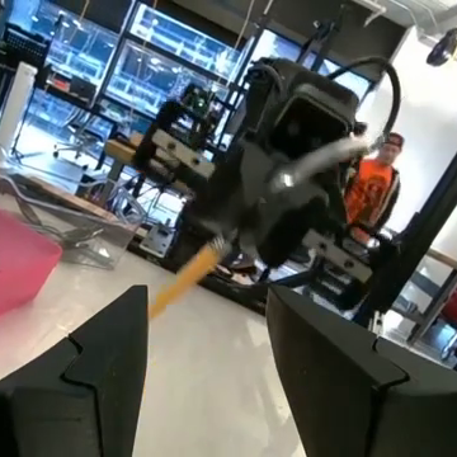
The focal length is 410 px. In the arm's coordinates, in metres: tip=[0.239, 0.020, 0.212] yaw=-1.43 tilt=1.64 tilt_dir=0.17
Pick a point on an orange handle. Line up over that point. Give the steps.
Orange handle: at (185, 274)
Where the gripper would land: below the image
Error right in the image ≈ 0.012 m
Error up in the image ≈ 0.109 m
Image right, in the arm's axes = (cos(yaw), sin(yaw)) = (cos(-1.43), sin(-1.43)) = (0.140, -0.990)
Image up, in the arm's axes = (-sin(yaw), cos(yaw)) = (0.990, 0.140)
Move = error right * image right + error up * image up = 0.012 * (0.140, -0.990) + 0.109 * (0.990, 0.140) = (0.110, 0.003) m
Goal = tip + move = (0.239, 0.020) + (0.110, 0.003) = (0.349, 0.023) m
Distance to move = sqrt(0.110^2 + 0.003^2) = 0.110 m
Lined up before moving (within 0.02 m)? 0.110 >= 0.02, so no
